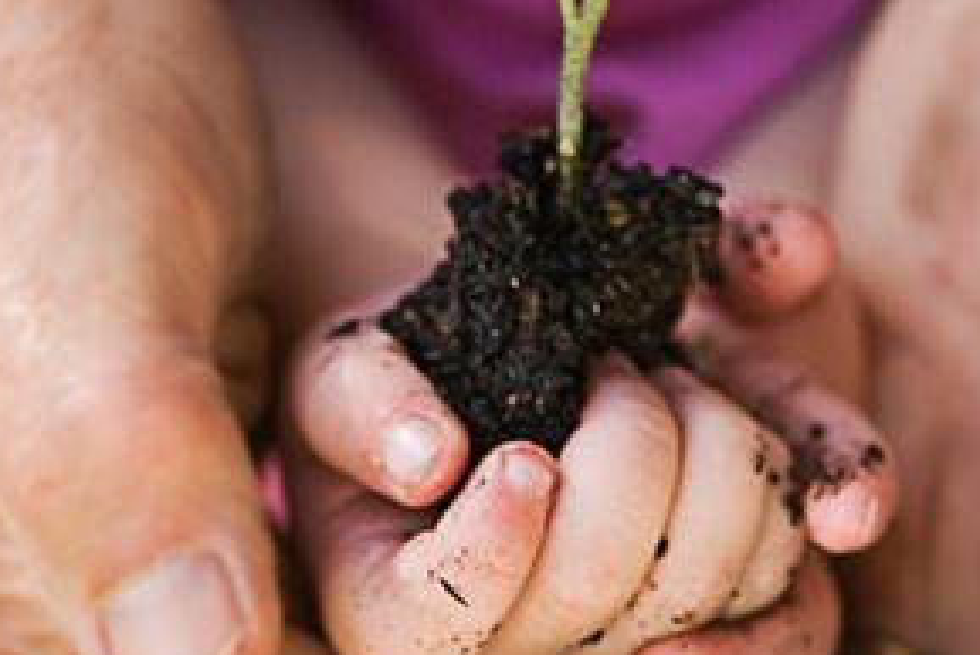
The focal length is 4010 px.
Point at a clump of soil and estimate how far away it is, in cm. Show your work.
Position in the image: (554, 286)
Opposite edges: (439, 391), (686, 171)
Apparent size = √((686 − 439)² + (391 − 171)²) = 331 px
True size ≈ 3.4 cm
Distance = focal length × true size / apparent size = 4010 × 3.4 / 331 = 41.2 cm
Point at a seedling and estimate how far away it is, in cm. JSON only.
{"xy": [567, 181], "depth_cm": 41.6}
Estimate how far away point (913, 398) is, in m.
0.472
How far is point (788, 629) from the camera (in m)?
0.425
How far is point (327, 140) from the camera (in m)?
0.521
